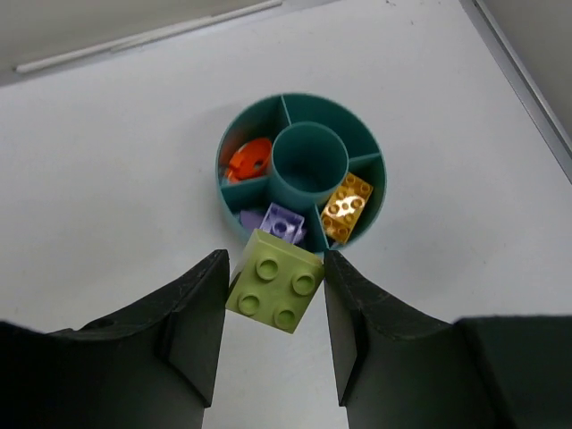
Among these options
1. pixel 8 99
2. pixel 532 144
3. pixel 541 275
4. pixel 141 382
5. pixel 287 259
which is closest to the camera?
pixel 141 382

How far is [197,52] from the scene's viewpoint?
1.361ft

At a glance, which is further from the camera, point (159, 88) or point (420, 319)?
point (159, 88)

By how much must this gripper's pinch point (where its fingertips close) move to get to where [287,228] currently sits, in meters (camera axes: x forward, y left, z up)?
(0.147, -0.005, 0.009)

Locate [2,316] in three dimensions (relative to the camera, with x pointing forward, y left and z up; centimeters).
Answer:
(31.7, 26.2, -8.9)

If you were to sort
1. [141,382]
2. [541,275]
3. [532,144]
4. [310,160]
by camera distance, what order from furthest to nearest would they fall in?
1. [532,144]
2. [541,275]
3. [310,160]
4. [141,382]

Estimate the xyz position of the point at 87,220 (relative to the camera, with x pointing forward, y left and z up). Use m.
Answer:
(0.349, 0.203, -0.001)

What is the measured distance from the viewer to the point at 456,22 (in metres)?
0.495

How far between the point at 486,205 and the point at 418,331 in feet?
1.399

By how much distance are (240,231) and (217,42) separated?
0.877 ft

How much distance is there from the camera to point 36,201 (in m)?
0.346

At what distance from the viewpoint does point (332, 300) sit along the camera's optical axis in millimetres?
115

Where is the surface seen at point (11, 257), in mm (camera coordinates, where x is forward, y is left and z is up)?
(330, 265, -37)

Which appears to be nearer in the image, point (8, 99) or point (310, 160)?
point (310, 160)

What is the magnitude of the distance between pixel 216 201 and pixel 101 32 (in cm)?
24.1

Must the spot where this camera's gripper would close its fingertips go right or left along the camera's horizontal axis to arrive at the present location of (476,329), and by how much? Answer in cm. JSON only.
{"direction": "right", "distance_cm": 2.4}

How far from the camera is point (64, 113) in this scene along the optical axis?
0.372 metres

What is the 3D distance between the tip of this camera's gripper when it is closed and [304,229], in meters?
0.162

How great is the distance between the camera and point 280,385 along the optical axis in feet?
1.123

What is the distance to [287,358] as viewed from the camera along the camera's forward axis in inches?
13.74

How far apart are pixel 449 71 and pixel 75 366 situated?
1.762 ft

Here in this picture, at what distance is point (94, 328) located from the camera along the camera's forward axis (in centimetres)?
7.0

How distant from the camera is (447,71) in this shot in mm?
470

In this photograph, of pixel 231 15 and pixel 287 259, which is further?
pixel 231 15

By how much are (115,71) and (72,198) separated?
154 millimetres

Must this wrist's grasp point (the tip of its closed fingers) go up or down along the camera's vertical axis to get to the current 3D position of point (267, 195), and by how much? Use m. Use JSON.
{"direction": "up", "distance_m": 0.038}

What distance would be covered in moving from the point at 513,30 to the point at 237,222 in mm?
543
